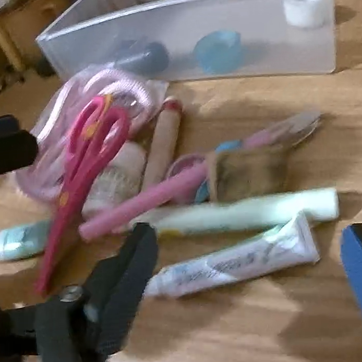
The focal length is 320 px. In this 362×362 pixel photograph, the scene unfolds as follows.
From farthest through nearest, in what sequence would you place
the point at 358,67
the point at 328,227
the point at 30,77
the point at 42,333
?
the point at 30,77 → the point at 358,67 → the point at 328,227 → the point at 42,333

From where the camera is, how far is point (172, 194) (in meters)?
0.160

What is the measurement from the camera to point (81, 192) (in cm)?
18.3

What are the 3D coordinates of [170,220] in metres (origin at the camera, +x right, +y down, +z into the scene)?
(-0.005, 0.019, 0.161)

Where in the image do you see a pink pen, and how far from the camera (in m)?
(144, 201), 0.160 m

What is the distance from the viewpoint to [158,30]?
219 millimetres

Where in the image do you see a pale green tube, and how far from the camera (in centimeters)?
(254, 212), 14.6 centimeters

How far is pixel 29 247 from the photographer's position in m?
0.198

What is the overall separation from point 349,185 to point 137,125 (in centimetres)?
14.2

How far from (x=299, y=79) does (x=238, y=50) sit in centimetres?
4.9

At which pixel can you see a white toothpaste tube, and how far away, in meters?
(238,264), 0.134 meters

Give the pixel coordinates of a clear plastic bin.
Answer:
(201, 11)

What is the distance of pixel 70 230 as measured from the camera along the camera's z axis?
0.206 m

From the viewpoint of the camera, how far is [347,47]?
8.31 inches

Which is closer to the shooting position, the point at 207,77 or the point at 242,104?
the point at 242,104

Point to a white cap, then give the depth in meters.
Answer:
[304,9], 0.166 meters

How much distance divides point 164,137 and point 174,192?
56 millimetres

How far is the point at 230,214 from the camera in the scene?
15.0 centimetres

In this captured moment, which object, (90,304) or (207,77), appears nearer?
(90,304)

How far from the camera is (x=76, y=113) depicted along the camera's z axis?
23.4cm

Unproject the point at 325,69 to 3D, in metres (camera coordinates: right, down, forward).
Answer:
(0.100, -0.078, 0.200)

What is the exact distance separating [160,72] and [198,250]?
0.519ft

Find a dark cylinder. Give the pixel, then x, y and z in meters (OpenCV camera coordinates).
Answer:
(144, 56), at (-0.032, -0.099, 0.246)
